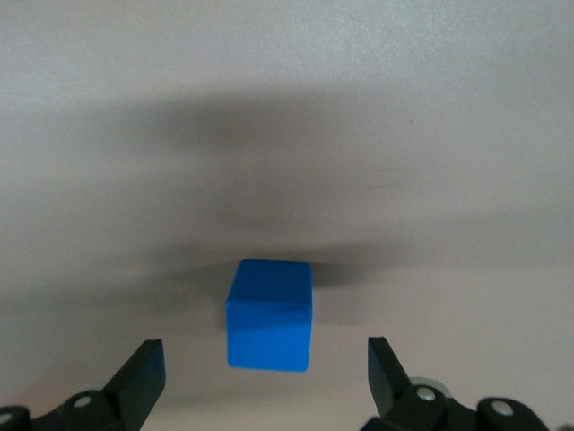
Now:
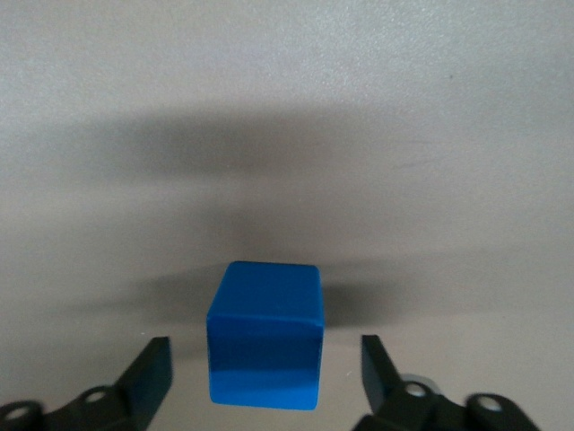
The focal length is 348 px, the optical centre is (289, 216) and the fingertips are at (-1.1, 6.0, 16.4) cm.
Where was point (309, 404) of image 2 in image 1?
[302, 366]
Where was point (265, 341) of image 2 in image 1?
[269, 321]
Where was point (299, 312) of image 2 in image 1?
[294, 300]
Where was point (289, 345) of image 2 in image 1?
[287, 324]
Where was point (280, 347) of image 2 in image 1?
[280, 326]
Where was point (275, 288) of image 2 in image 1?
[277, 281]
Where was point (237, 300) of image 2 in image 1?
[248, 290]
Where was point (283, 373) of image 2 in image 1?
[283, 345]
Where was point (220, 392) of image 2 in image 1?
[235, 358]
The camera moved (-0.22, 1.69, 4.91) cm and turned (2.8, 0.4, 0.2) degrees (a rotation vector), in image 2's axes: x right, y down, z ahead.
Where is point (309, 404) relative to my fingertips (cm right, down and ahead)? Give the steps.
In image 1: (302, 366)
Lens distortion: small, but the shift is too small to rely on once the turn is undone
Depth by eye ≈ 15.7 cm
Right of the camera = (x - centre x) * depth / focal length = (309 - 289) * 15.7 / 348 = 0.9 cm
Down from the camera = (y - centre y) * depth / focal length = (404 - 216) * 15.7 / 348 = 8.5 cm
From the fingertips = (right, down, depth) - fingertips = (0.9, 8.5, 15.7) - (-1.1, 6.0, 16.4) = (2.0, 2.5, -0.7) cm
Would closing now pinch that exact spot? no
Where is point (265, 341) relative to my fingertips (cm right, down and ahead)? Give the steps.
In image 1: (269, 321)
Lens distortion: small
With the camera's turn undone = (269, 321) rotated by (-2.8, -0.4, -0.2) degrees = (267, 340)
Shift in x = 267 - 265 = 2 px, too small to triangulate
Depth by eye ≈ 14.9 cm
Right of the camera = (x - centre x) * depth / focal length = (265 - 289) * 14.9 / 348 = -1.0 cm
Down from the camera = (y - centre y) * depth / focal length = (341 - 216) * 14.9 / 348 = 5.4 cm
From the fingertips = (right, down, depth) - fingertips = (-1.0, 5.4, 14.9) - (-1.1, 6.0, 16.4) = (0.1, -0.6, -1.5) cm
Would closing now pinch that exact spot? yes
